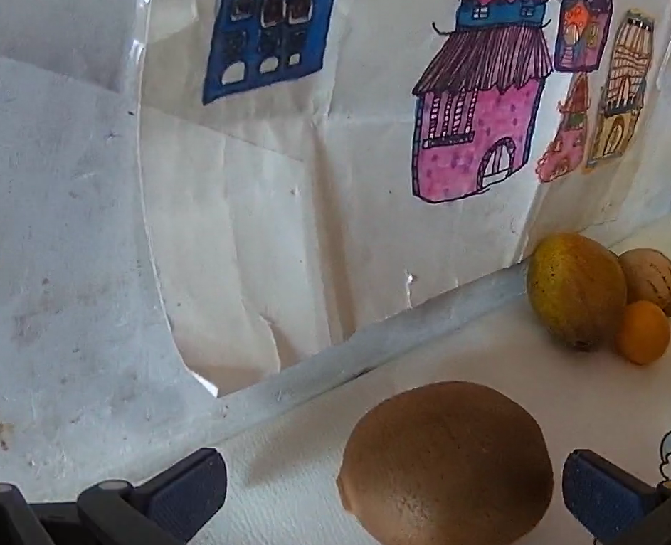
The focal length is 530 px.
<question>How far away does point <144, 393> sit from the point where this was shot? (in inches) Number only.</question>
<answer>6.0</answer>
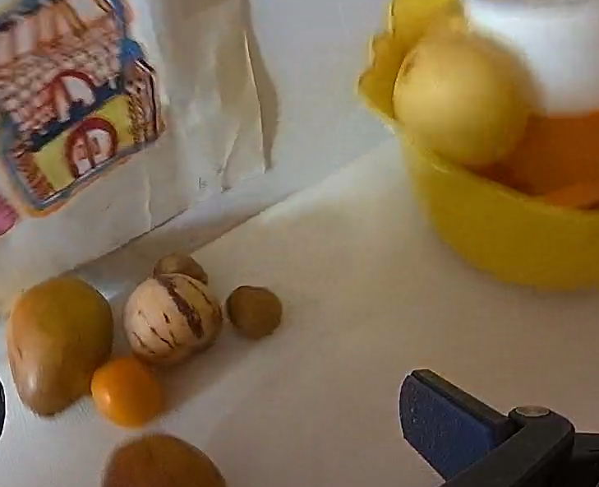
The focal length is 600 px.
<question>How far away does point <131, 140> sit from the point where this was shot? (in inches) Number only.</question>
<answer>11.2</answer>
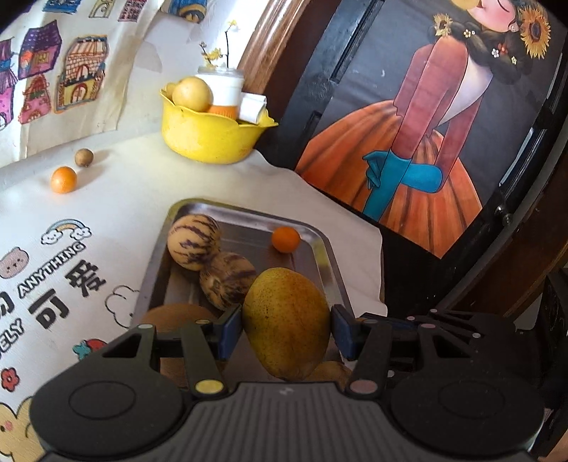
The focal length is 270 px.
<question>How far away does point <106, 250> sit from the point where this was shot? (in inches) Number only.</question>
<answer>8.3</answer>
